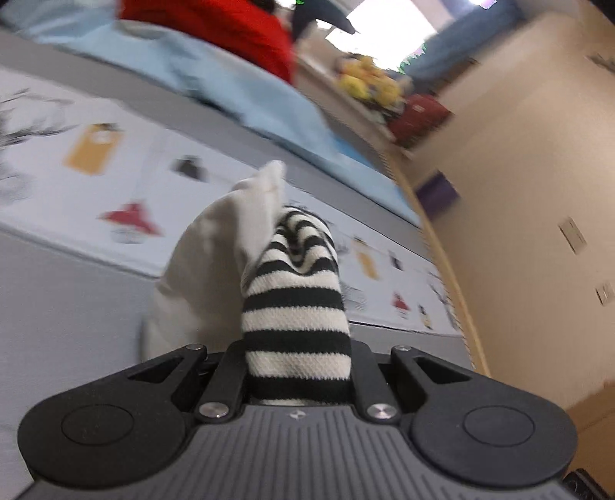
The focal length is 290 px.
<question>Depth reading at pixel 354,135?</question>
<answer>136.9 centimetres</answer>
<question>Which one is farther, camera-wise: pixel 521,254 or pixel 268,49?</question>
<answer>Pixel 521,254</answer>
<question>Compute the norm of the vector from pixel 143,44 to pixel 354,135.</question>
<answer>111.2 centimetres</answer>
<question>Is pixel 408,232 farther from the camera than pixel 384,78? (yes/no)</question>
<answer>No</answer>
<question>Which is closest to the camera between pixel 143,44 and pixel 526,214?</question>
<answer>Pixel 143,44</answer>
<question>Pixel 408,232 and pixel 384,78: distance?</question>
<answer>91.5 centimetres</answer>
